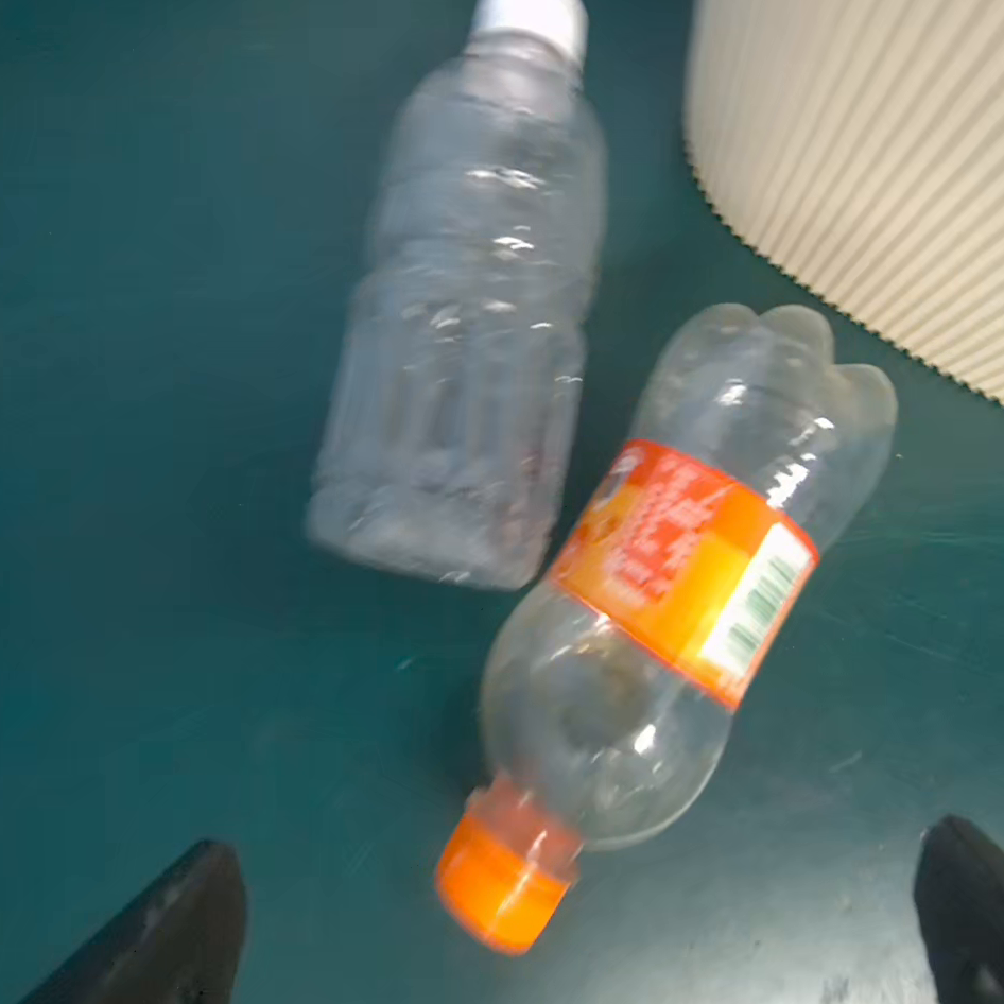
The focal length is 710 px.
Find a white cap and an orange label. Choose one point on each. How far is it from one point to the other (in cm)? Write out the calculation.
White cap: pixel (528, 1), depth ≈ 20.0 cm
Orange label: pixel (682, 554), depth ≈ 16.0 cm
Gap across the image ≈ 14.4 cm
Depth gap = 20.0 − 16.0 = 4.0 cm
Total distance = √(gap across the image² + depth gap²) = √(14.4² + 4.0²) = 14.9 cm
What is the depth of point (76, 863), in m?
0.203
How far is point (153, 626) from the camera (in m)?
0.214
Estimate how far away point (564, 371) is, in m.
0.178
